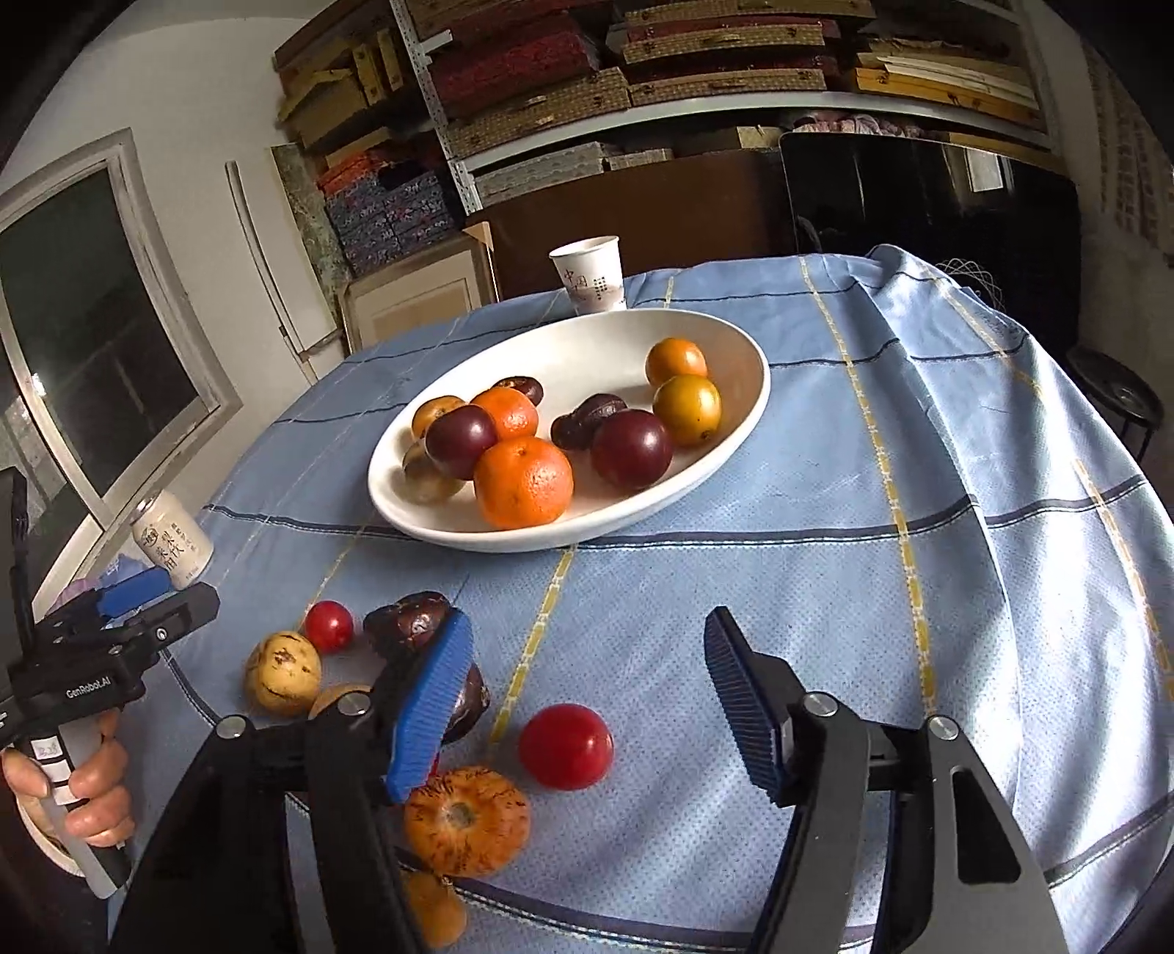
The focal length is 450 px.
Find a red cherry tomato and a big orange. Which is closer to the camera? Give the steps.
Red cherry tomato: at (565, 745), depth ≈ 12.4 cm
Big orange: at (523, 481), depth ≈ 19.8 cm
Comparison: 12.4 < 19.8
Answer: red cherry tomato
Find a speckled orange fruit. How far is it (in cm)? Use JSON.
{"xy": [465, 817], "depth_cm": 10.9}
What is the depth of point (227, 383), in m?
1.06
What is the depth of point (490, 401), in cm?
25.8
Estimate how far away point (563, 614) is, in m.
0.19
